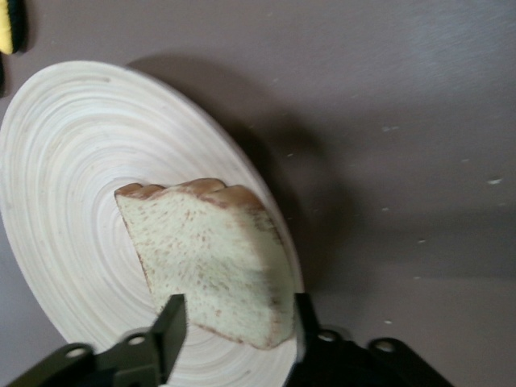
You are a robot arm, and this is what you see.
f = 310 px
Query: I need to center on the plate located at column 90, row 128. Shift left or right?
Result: Easy: left.
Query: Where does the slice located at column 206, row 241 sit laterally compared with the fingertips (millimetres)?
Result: Something like 21 millimetres left.
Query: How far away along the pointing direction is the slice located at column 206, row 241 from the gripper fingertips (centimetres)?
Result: Close to 2.9 centimetres.
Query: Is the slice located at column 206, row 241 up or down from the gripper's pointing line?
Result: You'd move up.
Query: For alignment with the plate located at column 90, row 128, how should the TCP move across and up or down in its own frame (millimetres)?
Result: It's 116 millimetres left and 101 millimetres up.
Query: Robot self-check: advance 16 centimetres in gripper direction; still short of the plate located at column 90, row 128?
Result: no
